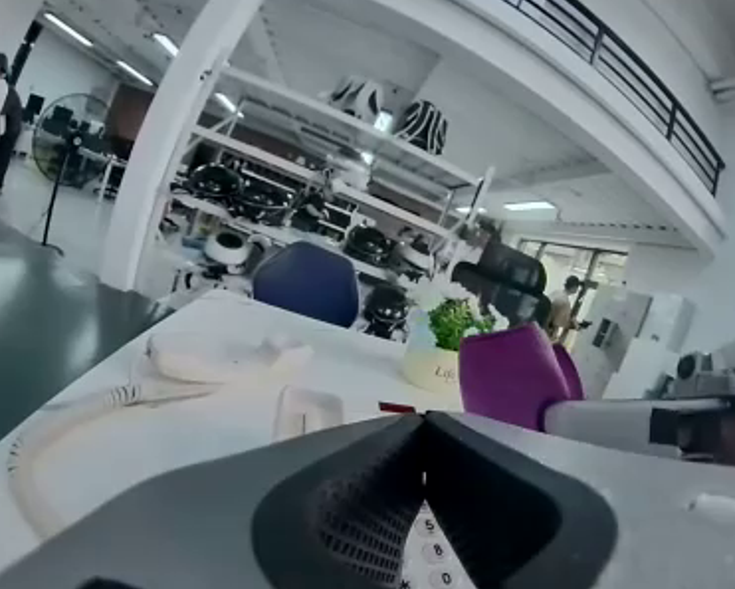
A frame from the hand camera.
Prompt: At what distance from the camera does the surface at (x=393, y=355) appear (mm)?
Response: Depth: 606 millimetres.

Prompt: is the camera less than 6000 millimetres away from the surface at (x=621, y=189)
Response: yes

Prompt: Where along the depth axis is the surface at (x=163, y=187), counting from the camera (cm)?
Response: About 168.0 centimetres from the camera.

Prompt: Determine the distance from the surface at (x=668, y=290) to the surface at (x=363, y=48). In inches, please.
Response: Approximately 179.4 inches.

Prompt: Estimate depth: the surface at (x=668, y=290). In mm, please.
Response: Looks like 2625 millimetres.

